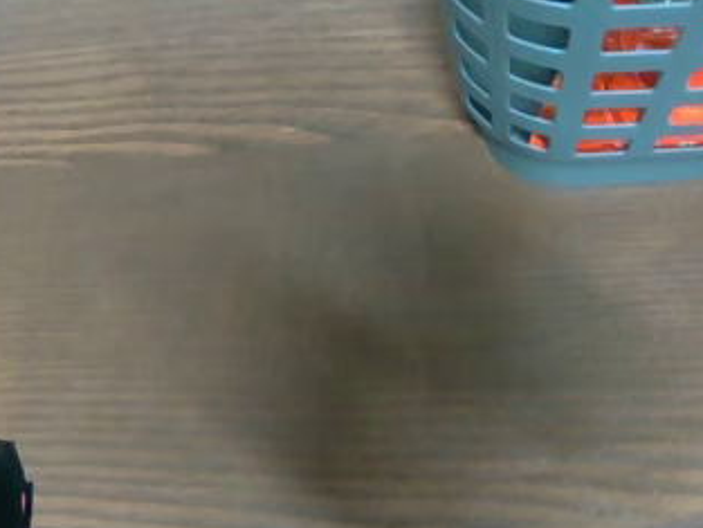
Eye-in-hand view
| the point at 571,461 depth from viewpoint (metres) | 0.287 |
| the point at 692,306 depth value (metres) | 0.306 |
| 3D dist the point at 373,16 to the point at 479,147 (metres) | 0.103 |
